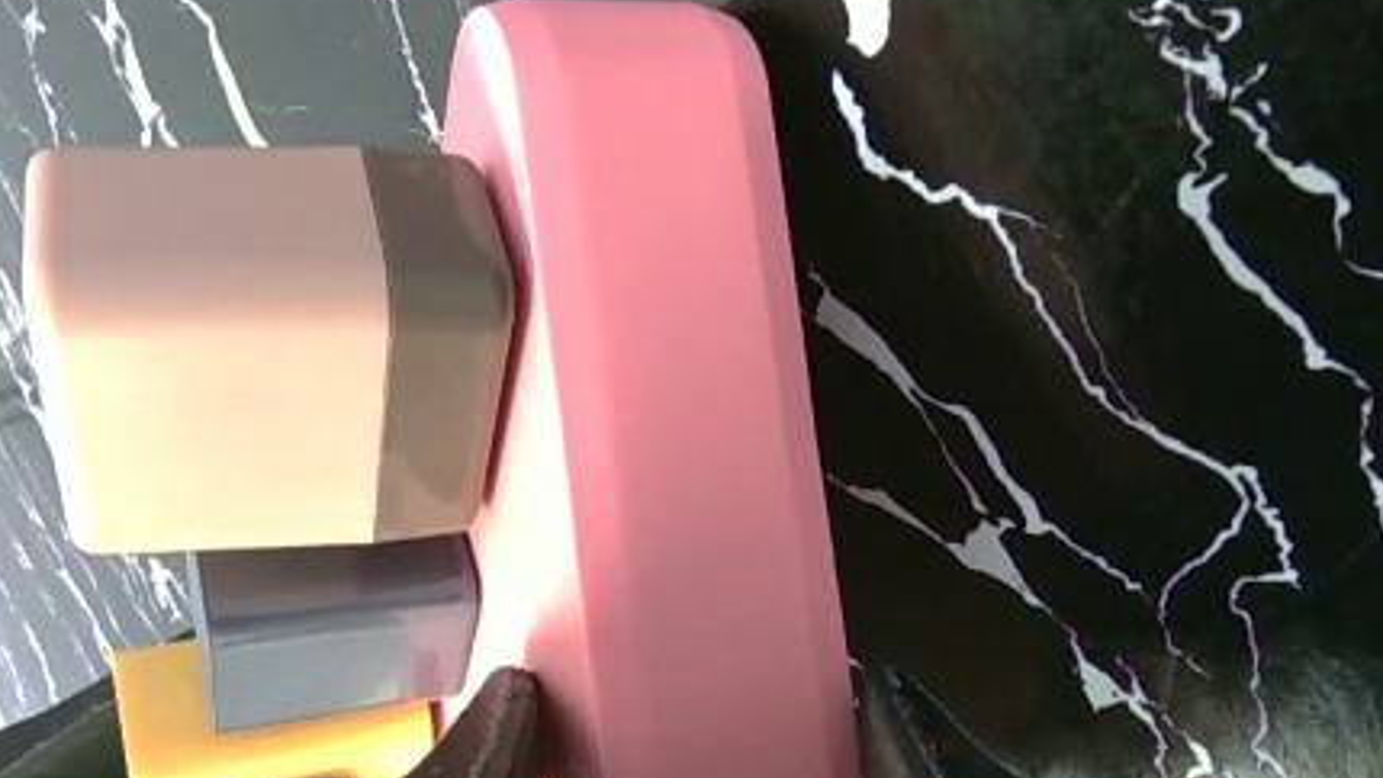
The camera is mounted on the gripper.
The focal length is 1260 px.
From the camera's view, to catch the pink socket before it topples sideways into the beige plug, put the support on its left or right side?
left
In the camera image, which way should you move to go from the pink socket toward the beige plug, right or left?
left
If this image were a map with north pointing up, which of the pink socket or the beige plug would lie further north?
the beige plug
